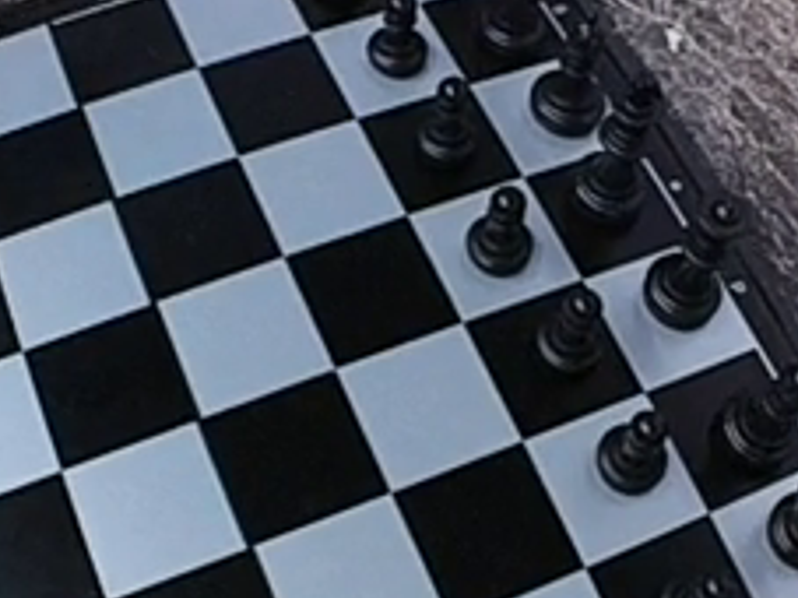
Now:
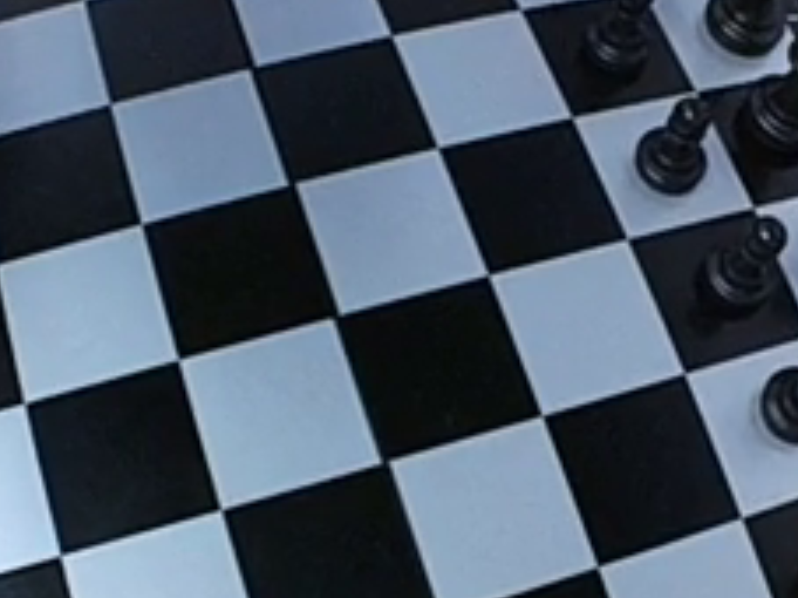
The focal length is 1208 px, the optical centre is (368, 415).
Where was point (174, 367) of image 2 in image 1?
[57, 477]
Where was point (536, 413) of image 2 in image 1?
[384, 490]
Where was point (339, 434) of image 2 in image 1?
[207, 525]
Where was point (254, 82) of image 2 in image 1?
[116, 212]
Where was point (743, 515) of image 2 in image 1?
[586, 564]
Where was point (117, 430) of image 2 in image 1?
[12, 538]
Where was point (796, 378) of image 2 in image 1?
[622, 434]
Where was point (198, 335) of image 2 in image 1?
[77, 447]
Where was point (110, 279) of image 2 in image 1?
out of view
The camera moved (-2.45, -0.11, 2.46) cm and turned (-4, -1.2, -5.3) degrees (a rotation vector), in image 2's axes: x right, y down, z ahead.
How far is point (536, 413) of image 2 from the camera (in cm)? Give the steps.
Match in image 1: (384, 490)
Lens distortion: small
With the camera's turn undone = (384, 490) rotated by (4, 1.2, 5.3) degrees = (406, 408)
Shift in x = 406 - 536 = -130 px
Pixels from centre = 406 - 368 = 38 px
Depth = (focal length * move right - pixels from centre * move ahead) / shift = (1208 * (-2.45) - 38 * 2.46) / (-130) = (-2959.6 - 93.48) / (-130) = -3053.08 / (-130) = 23.5 cm
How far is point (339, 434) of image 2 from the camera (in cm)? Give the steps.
Match in image 1: (207, 525)
Lens distortion: small
With the camera's turn undone = (207, 525) rotated by (4, 1.2, 5.3) degrees = (228, 426)
Shift in x = 228 - 339 = -111 px
Pixels from centre = 228 - 368 = -140 px
Depth = (focal length * move right - pixels from centre * move ahead) / shift = (1208 * (-2.45) - (-140) * 2.46) / (-111) = (-2959.6 - (-344.4)) / (-111) = -2615.2 / (-111) = 23.6 cm
